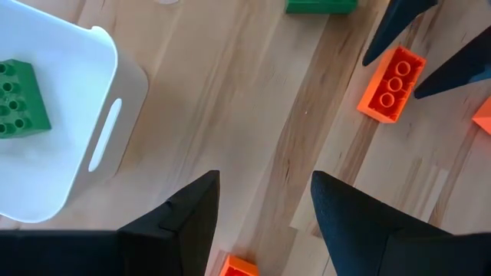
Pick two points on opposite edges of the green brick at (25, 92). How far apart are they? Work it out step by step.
Actual size: about 6.9 cm
Opposite edges: (25, 62), (25, 135)
Size in the image = 135 - 62 = 73 px
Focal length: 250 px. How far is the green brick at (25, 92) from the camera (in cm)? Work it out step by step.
Distance from the camera = focal length * actual size / size in the image = 250 * 6.9 / 73 = 23.6 cm
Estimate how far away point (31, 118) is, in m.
0.22
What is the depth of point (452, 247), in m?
0.04
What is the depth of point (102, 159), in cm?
19.7
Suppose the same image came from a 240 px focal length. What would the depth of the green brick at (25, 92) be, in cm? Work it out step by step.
Distance from the camera = focal length * actual size / size in the image = 240 * 6.9 / 73 = 22.7 cm
